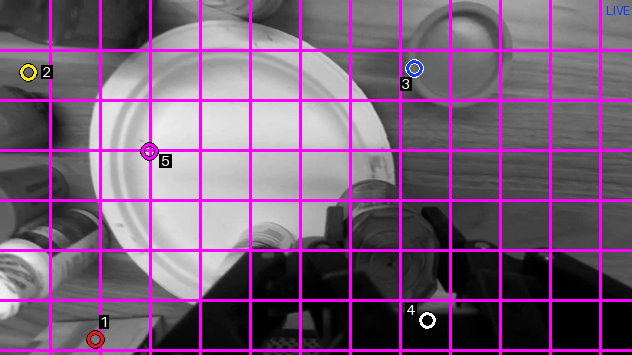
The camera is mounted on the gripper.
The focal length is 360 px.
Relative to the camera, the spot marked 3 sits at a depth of 185 millimetres.
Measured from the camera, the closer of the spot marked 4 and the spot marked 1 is the spot marked 4.
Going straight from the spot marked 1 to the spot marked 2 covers 219 millimetres.
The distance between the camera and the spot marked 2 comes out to 269 millimetres.
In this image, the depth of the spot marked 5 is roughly 274 millimetres.
